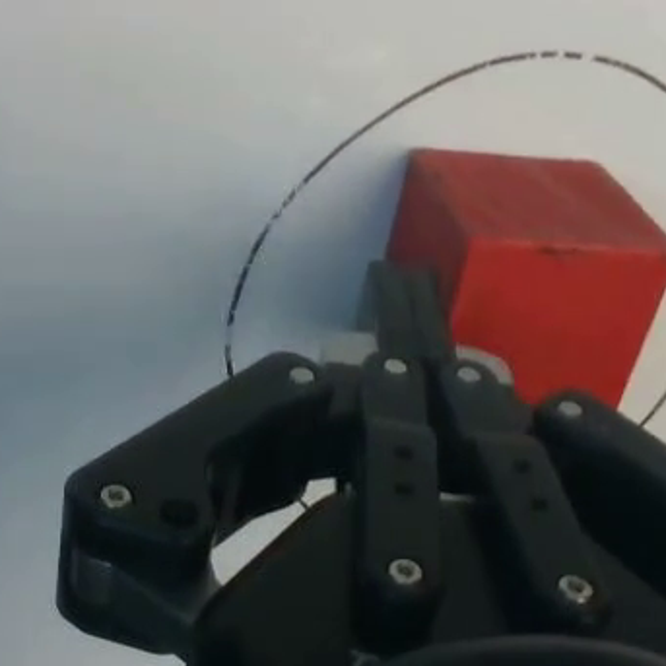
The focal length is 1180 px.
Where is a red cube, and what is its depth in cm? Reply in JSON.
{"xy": [550, 263], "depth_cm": 26.2}
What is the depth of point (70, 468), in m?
0.345
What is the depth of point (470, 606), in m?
0.148
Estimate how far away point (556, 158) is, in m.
0.309
